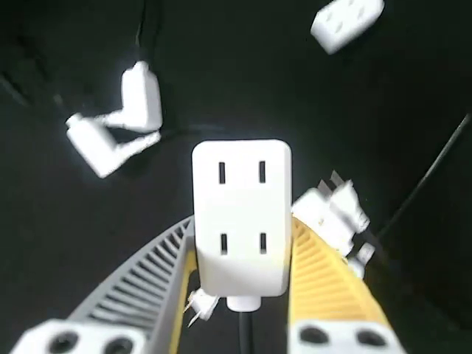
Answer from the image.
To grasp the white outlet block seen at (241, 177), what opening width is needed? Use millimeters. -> Approximately 33 mm.
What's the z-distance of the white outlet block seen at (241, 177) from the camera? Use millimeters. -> Around 112 mm.
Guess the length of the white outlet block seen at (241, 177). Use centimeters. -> My estimate is 5.4 cm.
